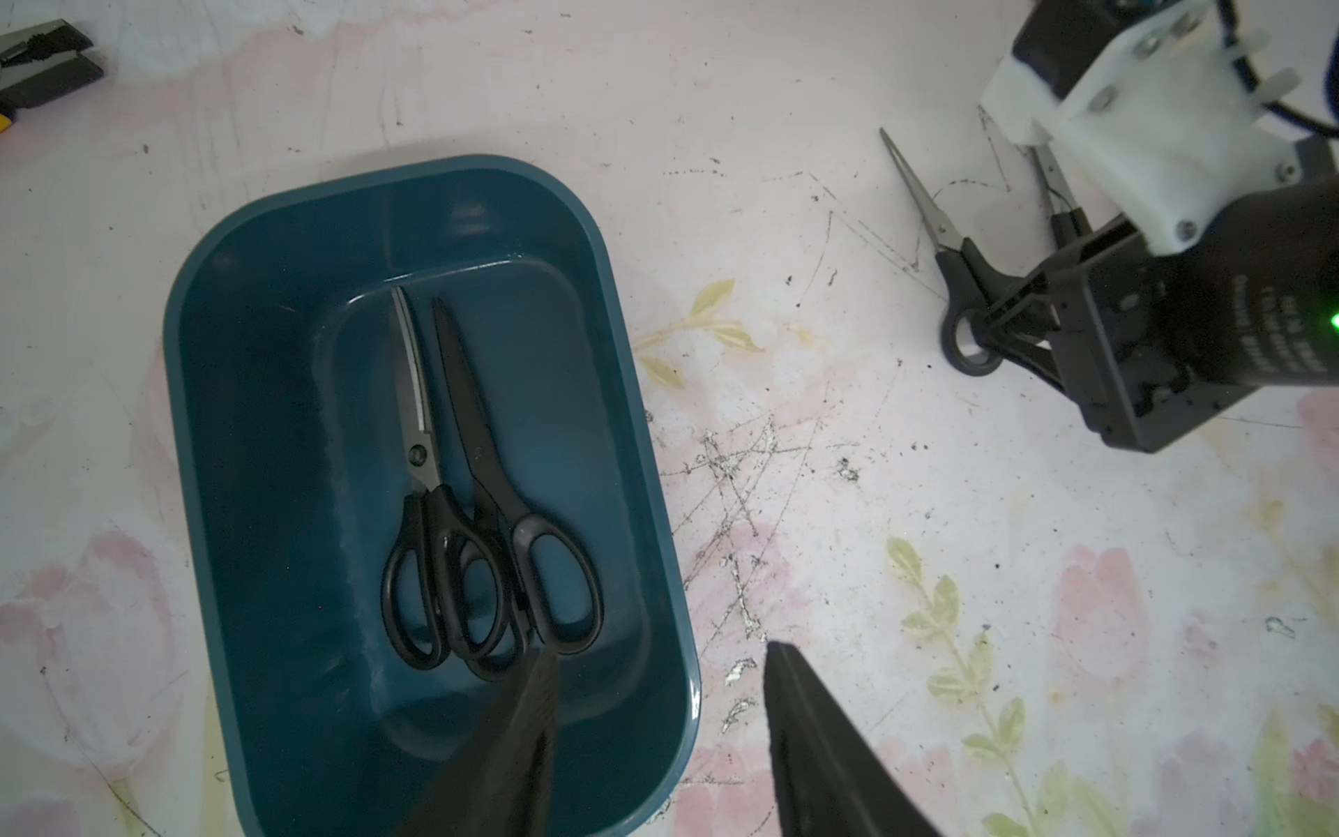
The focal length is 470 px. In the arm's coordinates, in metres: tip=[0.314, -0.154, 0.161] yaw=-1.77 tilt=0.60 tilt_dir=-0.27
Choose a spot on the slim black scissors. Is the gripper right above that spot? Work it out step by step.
Slim black scissors: at (443, 538)
Going straight down, the gripper lands at: (650, 556)
Gap right in the picture ~ -0.099 m
Gap up in the picture ~ 0.011 m
Picture right, in the arm's axes = (cos(yaw), sin(yaw)) = (cos(-1.77), sin(-1.77)) = (-0.198, -0.980)
Picture up, in the arm's axes = (-sin(yaw), cos(yaw)) = (0.980, -0.198)
Move = gap right * picture right + gap up * picture up = -0.099 * (-0.198, -0.980) + 0.011 * (0.980, -0.198) = (0.030, 0.095) m
New position = tip + move = (0.314, -0.154) + (0.030, 0.095) = (0.344, -0.059) m
Distance to move = sqrt(0.030**2 + 0.095**2) = 0.100 m
Lined up (within 0.02 m)? 0.100 >= 0.02, so no
